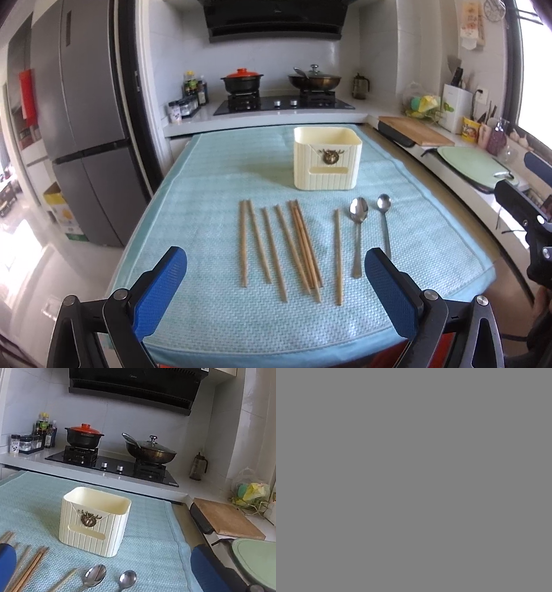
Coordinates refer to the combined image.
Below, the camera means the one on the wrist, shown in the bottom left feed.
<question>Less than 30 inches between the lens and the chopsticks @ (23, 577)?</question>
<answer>Yep.</answer>
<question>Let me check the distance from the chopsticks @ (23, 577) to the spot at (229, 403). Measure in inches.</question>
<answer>roughly 53 inches</answer>
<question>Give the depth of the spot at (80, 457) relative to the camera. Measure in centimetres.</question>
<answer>It's roughly 123 centimetres from the lens.</answer>
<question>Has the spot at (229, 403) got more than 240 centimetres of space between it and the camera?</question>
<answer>Nope.</answer>
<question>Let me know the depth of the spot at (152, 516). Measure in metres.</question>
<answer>It's about 0.83 metres away.</answer>
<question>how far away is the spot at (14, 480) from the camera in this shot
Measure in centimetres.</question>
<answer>Maybe 83 centimetres.</answer>
